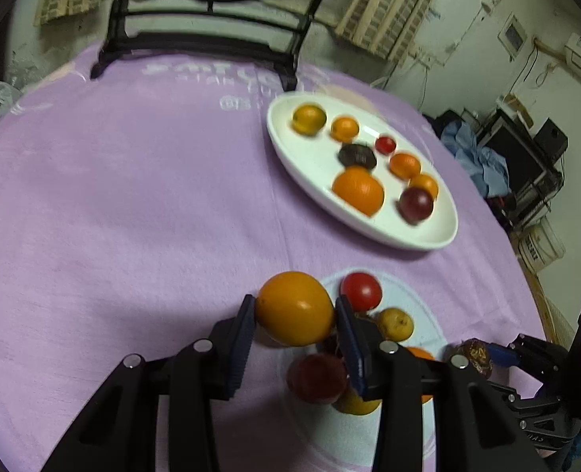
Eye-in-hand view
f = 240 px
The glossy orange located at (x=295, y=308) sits 99 mm from the camera.
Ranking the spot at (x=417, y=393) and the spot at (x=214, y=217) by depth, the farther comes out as the spot at (x=214, y=217).
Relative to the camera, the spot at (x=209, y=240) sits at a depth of 154 mm.
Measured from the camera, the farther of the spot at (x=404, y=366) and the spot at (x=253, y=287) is the spot at (x=253, y=287).
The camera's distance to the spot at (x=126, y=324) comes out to 105 mm.
